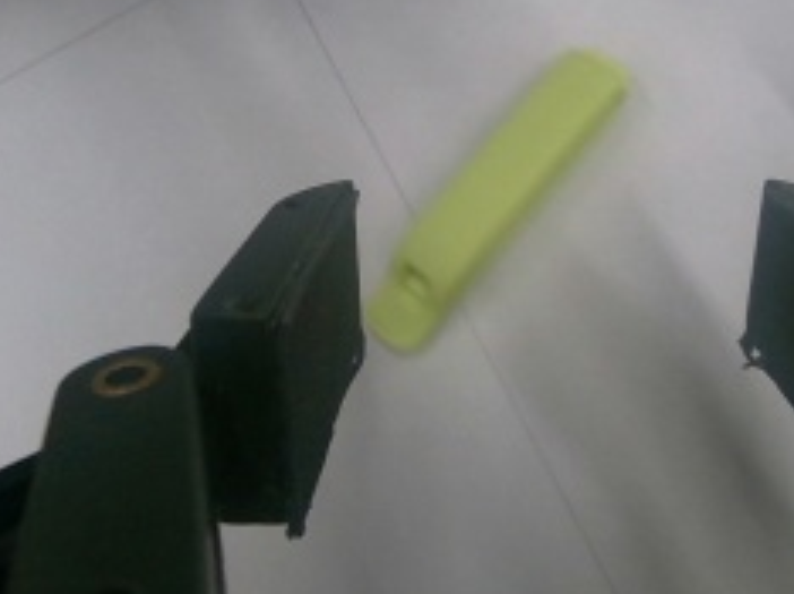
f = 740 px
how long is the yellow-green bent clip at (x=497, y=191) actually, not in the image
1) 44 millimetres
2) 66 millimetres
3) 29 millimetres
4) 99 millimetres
2
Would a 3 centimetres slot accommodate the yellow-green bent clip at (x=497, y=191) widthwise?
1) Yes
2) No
1
